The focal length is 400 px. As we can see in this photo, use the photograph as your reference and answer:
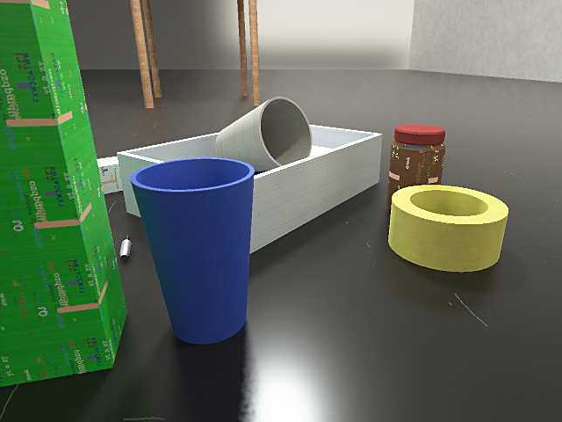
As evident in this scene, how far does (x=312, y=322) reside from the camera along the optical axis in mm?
295

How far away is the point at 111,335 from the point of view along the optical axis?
266 millimetres

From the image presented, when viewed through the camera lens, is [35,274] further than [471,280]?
No

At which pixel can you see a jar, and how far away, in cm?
[415, 157], 44.1 cm

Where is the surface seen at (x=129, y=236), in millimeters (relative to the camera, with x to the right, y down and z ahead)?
(-158, 26, 433)

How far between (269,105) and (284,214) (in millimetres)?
156

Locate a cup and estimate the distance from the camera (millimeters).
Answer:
(199, 242), 241 millimeters

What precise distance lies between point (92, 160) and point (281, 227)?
214 millimetres

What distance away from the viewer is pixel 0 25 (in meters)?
0.19

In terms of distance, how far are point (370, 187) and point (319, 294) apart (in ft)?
0.96

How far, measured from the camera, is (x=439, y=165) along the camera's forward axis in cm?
44.9

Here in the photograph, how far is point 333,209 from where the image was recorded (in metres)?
0.51

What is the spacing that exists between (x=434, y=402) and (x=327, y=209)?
0.30 meters

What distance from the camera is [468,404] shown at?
219 mm

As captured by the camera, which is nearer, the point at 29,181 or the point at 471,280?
the point at 29,181

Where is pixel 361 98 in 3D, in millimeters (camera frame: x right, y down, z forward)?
(365, -509, 1764)

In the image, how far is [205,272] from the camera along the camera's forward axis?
0.25 metres

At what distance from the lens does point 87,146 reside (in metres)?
0.25
